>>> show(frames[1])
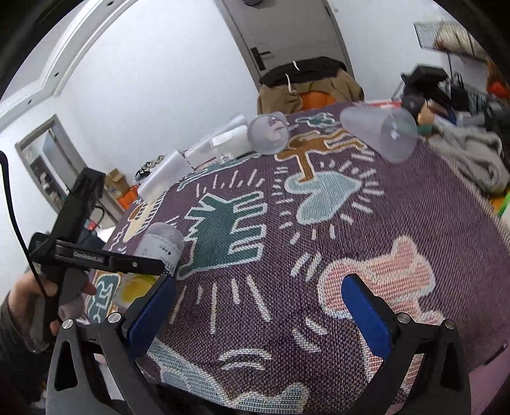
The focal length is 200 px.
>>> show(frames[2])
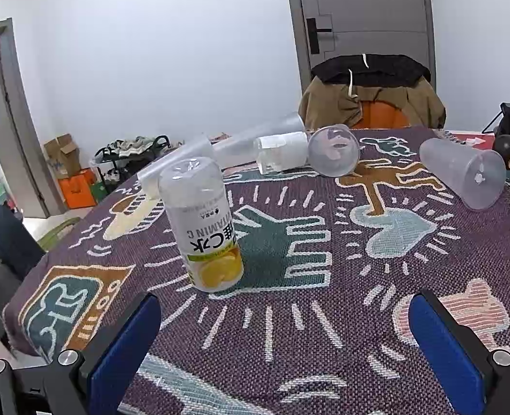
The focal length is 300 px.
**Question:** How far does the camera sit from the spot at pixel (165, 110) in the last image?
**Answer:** Around 200.9 cm.

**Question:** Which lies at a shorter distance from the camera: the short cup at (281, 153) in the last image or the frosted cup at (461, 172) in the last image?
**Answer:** The frosted cup is the nearer one.

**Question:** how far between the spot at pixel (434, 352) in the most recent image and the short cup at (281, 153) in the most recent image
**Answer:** About 45.1 cm.

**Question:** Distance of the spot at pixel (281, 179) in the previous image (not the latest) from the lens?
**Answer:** It's 31.0 cm away.

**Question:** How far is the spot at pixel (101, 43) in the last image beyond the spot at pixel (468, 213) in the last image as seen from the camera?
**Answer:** I'd say 149.4 cm.

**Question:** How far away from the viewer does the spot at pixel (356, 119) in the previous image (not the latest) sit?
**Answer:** Roughly 27.3 cm.

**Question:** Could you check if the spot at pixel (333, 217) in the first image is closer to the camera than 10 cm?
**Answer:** No

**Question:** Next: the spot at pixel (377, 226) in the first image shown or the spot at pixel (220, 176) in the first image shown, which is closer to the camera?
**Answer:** The spot at pixel (377, 226) in the first image shown, it seems.

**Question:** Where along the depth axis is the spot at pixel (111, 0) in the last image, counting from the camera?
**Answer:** Around 162.2 cm.

